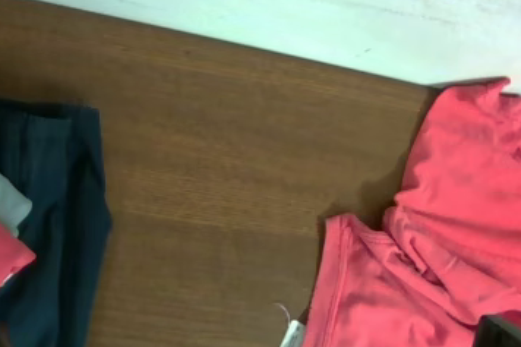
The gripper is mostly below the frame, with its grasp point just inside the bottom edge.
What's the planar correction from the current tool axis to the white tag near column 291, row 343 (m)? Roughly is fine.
Move 0.03m to the right and 0.19m down.
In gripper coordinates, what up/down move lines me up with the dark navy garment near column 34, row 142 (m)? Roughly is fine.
Move the gripper 0.04m down.
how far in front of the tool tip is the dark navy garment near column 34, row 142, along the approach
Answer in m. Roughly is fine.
About 0.19m along the axis.
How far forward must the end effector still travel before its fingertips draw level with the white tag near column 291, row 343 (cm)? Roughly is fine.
Roughly 19cm.
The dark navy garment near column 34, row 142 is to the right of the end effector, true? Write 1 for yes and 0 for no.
0
